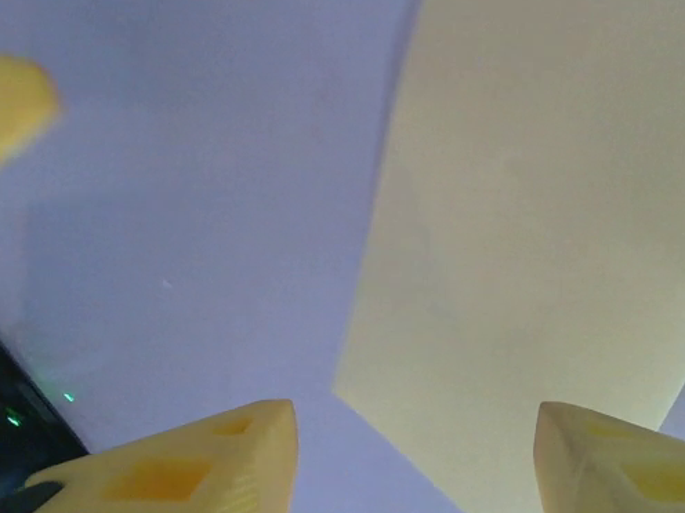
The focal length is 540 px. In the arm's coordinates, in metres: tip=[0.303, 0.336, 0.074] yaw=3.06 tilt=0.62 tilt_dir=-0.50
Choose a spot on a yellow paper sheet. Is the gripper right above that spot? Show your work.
Yellow paper sheet: pixel (627, 80)
Where the gripper would land: (546, 312)
Gap right in the image ≈ 0.015 m
Gap up in the image ≈ 0.060 m
Image right, in the arm's axes = (cos(yaw), sin(yaw)) = (cos(3.06), sin(3.06)) = (-0.997, 0.082)
Image up, in the arm's axes = (-sin(yaw), cos(yaw)) = (-0.082, -0.997)
Move = gap right × image right + gap up × image up = 0.015 × (-0.997, 0.082) + 0.060 × (-0.082, -0.997) = (-0.020, -0.059) m
New position = tip + move = (0.303, 0.336) + (-0.020, -0.059) = (0.283, 0.277) m
Distance to move = √((-0.020)² + (-0.059)²) = 0.062 m
Lined up (within 0.02 m)? 0.062 ≥ 0.02, so no
